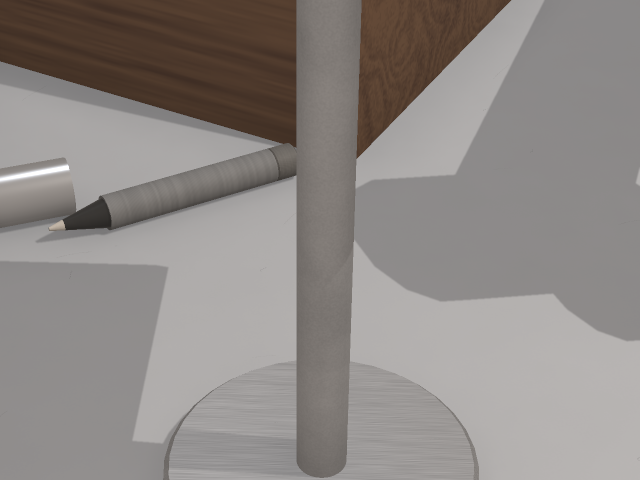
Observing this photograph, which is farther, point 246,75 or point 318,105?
point 246,75

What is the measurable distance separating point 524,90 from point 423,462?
300mm

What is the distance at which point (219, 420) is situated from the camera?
468 millimetres

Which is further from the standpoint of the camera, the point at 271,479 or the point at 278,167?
the point at 278,167

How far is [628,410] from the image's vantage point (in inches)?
19.15

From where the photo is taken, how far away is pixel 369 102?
24.67 inches

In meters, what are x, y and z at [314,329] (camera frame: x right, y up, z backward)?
(-0.002, -0.029, -0.406)

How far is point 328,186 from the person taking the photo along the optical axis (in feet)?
1.225

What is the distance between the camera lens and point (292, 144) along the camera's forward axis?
64.1cm

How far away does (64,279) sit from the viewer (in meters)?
0.550

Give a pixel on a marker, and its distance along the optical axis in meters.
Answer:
(184,190), 0.585 meters

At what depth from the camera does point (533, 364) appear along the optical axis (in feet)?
1.666

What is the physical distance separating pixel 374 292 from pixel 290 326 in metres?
0.043

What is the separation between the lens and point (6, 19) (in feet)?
2.276

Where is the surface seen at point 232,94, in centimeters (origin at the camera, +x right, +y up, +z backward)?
(-4.5, 7.4, -64.3)

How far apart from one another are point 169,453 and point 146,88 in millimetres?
270

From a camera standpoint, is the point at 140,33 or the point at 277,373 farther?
the point at 140,33

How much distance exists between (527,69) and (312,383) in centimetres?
34.8
